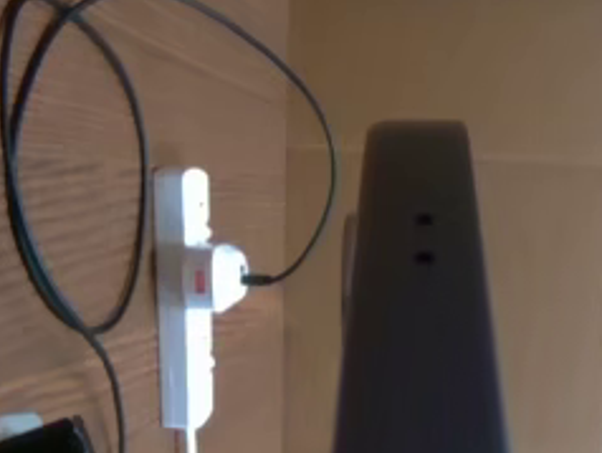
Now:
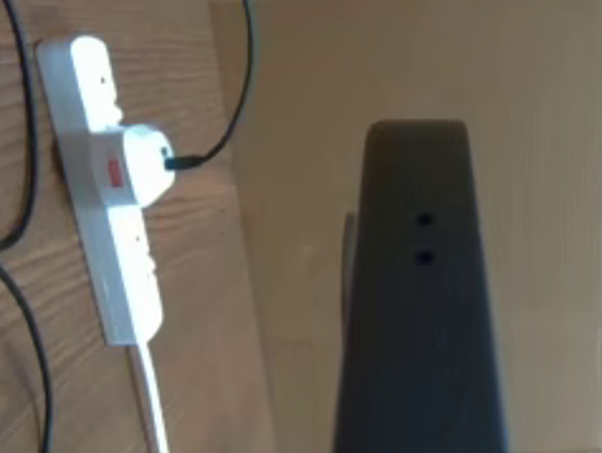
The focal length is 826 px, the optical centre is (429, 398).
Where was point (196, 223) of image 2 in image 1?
[248, 332]
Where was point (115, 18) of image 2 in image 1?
[216, 155]
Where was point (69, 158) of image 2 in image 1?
[163, 264]
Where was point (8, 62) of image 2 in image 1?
[133, 182]
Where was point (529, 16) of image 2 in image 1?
[564, 193]
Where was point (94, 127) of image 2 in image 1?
[188, 242]
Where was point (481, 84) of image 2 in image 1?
[515, 244]
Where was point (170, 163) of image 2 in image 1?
[245, 279]
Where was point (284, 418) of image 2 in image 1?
out of view
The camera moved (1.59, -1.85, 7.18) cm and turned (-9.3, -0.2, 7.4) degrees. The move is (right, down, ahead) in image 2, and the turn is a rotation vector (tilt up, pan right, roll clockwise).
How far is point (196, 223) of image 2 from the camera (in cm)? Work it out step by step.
Same point in image 1: (248, 332)
Lens distortion: small
Without the rotation = (248, 332) rotated by (9.3, 0.2, -7.4) degrees = (231, 219)
Parallax in x = 231 - 196 = 35 px
Pixels from centre = 231 - 429 = -198 px
Depth = (focal length · move right - pixels from centre · move ahead) / parallax = (826 · 1.59 - (-198) · 7.18) / 35 = (1313.34 - (-1421.64)) / 35 = 2734.98 / 35 = 78.1 cm
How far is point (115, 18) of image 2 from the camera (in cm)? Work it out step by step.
Same point in image 1: (216, 155)
Lens distortion: small
Without the rotation = (216, 155) rotated by (9.3, 0.2, -7.4) degrees = (166, 33)
Parallax in x = 166 - 115 = 51 px
Pixels from centre = 166 - 429 = -263 px
Depth = (focal length · move right - pixels from centre · move ahead) / parallax = (826 · 1.59 - (-263) · 7.18) / 51 = (1313.34 - (-1888.34)) / 51 = 3201.68 / 51 = 62.8 cm
